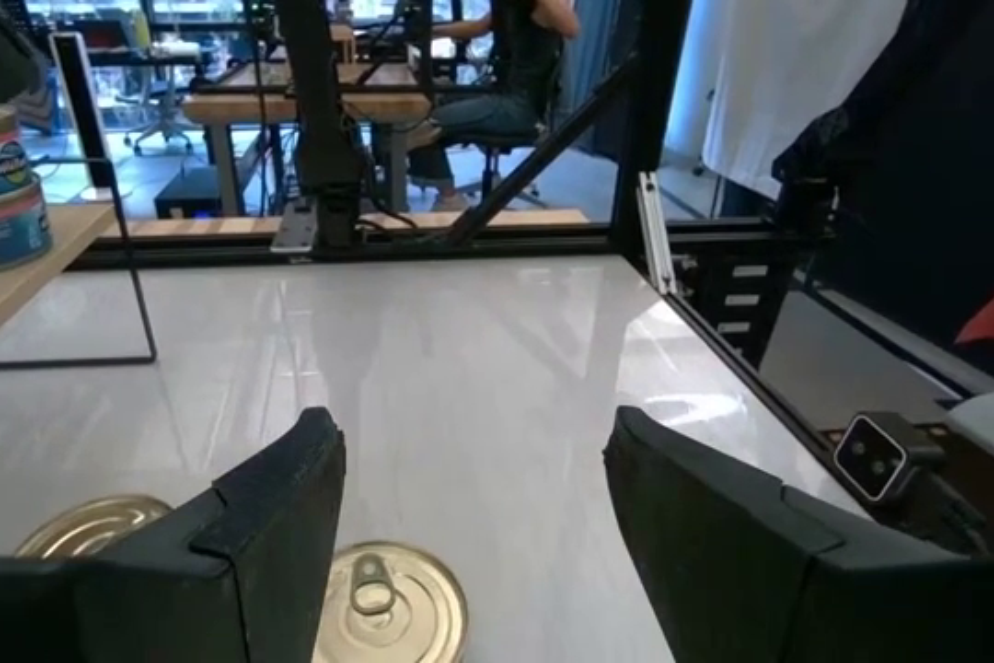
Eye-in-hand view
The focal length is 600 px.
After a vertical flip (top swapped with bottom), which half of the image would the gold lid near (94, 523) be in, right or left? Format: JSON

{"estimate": "left"}

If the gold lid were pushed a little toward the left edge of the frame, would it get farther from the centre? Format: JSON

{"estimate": "yes"}

